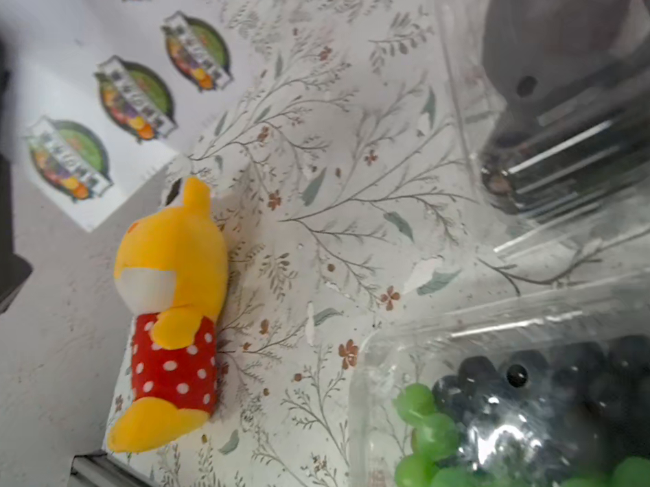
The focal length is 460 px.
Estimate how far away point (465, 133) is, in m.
0.287
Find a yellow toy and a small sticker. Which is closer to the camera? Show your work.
Yellow toy: pixel (172, 265), depth ≈ 35.8 cm
Small sticker: pixel (195, 45), depth ≈ 13.5 cm
Comparison: 13.5 < 35.8
Answer: small sticker
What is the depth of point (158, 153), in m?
0.133
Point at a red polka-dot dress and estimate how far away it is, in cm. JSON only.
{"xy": [172, 374], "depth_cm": 34.6}
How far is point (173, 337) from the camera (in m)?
0.351
